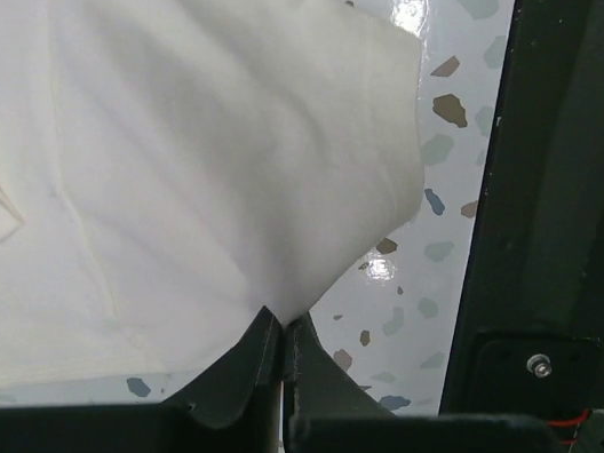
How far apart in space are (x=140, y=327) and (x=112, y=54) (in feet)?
0.474

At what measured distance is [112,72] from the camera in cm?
21.8

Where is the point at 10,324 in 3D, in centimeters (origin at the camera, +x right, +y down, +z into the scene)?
(-16.4, 5.5, 25.0)

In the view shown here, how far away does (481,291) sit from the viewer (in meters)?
0.244

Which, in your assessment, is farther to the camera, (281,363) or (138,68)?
(138,68)

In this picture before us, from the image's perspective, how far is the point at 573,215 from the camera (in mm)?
229

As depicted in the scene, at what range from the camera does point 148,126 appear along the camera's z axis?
226mm

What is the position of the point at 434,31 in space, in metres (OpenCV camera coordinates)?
(0.060, -0.089, 0.204)

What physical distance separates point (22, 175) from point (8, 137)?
0.065ft

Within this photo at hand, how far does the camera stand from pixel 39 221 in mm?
239

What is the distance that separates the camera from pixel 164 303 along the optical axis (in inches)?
9.90

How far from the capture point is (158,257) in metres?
0.246

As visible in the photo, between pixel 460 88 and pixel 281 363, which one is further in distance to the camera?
pixel 460 88

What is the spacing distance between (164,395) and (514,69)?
0.264m

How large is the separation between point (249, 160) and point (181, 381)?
141 millimetres

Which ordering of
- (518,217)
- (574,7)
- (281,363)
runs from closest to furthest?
(281,363) → (574,7) → (518,217)

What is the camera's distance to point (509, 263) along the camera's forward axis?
0.238 meters

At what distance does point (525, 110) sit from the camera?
0.213 meters

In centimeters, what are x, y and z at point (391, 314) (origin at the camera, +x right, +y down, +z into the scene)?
(5.1, 5.0, 25.1)

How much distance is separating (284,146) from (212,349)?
12.4 centimetres

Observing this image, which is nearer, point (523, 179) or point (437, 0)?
point (437, 0)

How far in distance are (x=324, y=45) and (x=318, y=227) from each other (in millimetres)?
92

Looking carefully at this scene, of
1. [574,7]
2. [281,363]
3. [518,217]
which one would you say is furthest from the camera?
[518,217]
